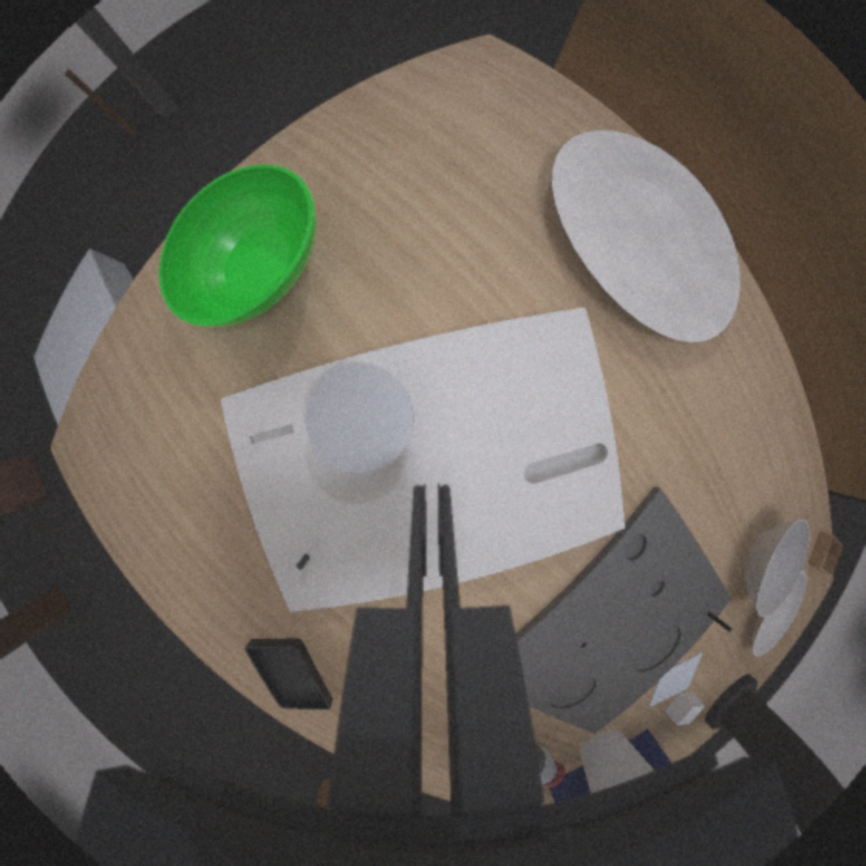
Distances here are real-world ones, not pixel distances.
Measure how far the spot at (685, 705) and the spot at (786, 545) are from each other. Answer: Roughly 19 cm
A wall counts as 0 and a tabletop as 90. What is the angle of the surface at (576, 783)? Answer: Roughly 0°
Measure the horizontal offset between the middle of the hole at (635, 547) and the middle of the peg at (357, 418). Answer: Roughly 19 cm
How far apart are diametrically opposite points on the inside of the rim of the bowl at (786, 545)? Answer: Roughly 9 cm
